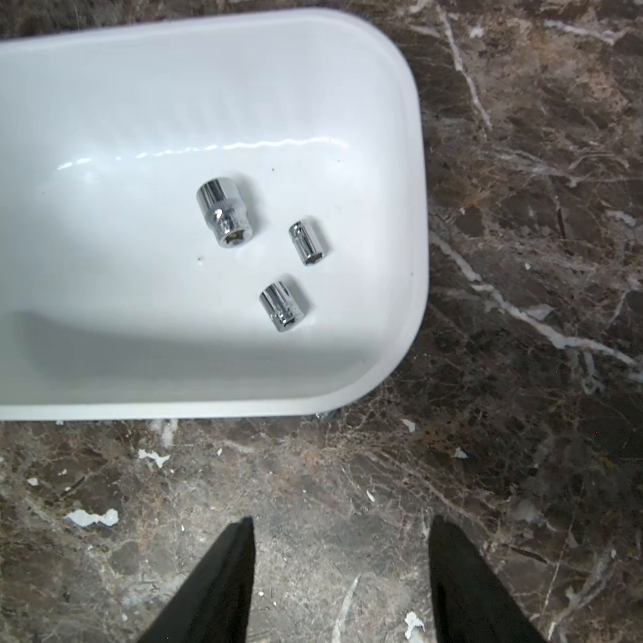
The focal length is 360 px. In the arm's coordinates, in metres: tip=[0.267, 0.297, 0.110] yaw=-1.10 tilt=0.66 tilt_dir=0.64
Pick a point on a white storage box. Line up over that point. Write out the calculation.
White storage box: at (50, 251)
Where the gripper would land: (363, 468)
Gap right in the image ≈ -0.192 m
Gap up in the image ≈ 0.117 m
Image right, in the arm's axes = (cos(yaw), sin(yaw)) = (cos(-1.10), sin(-1.10)) = (0.454, -0.891)
Image up, in the arm's axes = (-sin(yaw), cos(yaw)) = (0.891, 0.454)
Move = gap right · image right + gap up · image up = -0.192 · (0.454, -0.891) + 0.117 · (0.891, 0.454) = (0.017, 0.224) m
Goal = tip + move = (0.267, 0.297) + (0.017, 0.224) = (0.284, 0.521) m
Distance to move = √(0.017² + 0.224²) = 0.225 m
Lined up to begin with (within 0.02 m)? 0.225 ≥ 0.02, so no
